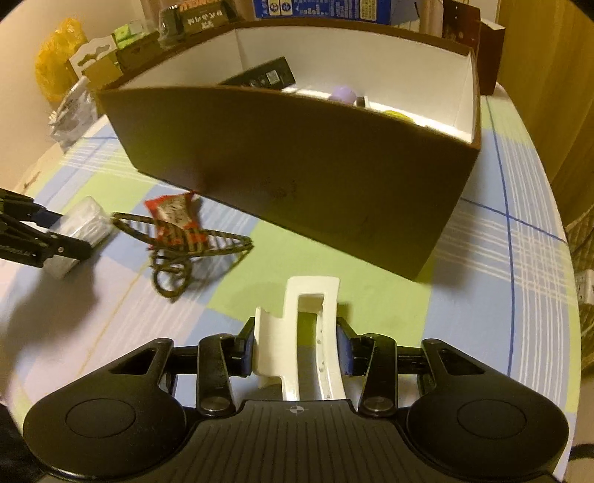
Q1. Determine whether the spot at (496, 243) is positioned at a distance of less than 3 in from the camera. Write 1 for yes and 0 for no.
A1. 0

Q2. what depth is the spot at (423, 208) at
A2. 5.2 in.

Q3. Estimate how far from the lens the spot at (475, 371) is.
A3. 2.6 in.

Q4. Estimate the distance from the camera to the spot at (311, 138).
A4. 5.3 in.

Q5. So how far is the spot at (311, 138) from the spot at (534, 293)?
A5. 8.5 in.

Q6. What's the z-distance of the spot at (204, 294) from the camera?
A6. 7.7 in.

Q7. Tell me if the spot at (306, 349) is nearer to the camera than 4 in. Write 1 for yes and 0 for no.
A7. 0

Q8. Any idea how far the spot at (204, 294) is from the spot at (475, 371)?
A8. 7.1 in.

